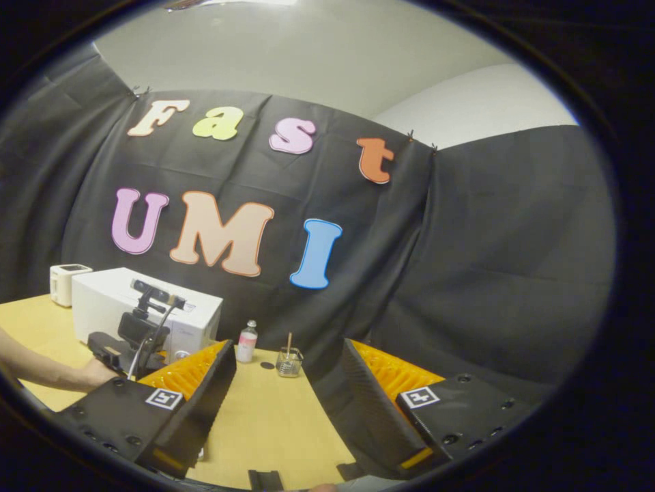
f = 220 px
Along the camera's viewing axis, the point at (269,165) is 812 millimeters out.
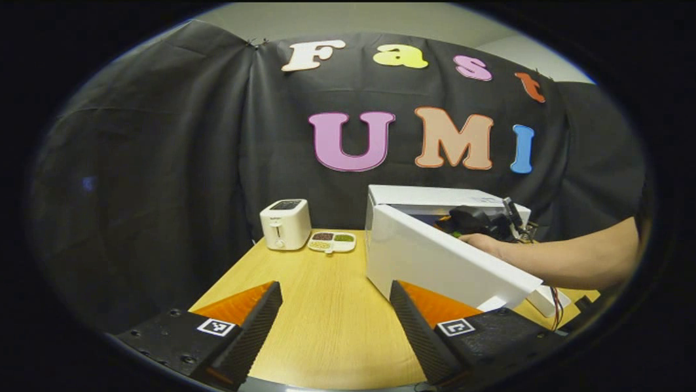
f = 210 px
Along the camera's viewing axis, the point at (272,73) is 649 millimeters out.
